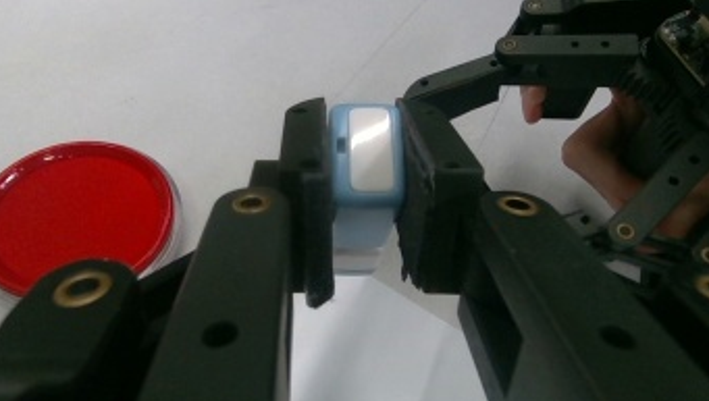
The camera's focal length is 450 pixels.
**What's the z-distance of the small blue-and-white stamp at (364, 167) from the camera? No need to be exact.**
About 0.10 m

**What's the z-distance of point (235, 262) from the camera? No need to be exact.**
About 0.06 m

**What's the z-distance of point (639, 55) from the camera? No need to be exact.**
About 0.16 m

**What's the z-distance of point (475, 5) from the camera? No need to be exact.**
About 0.39 m

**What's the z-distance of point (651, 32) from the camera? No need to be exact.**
About 0.17 m

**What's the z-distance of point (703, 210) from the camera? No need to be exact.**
About 0.16 m

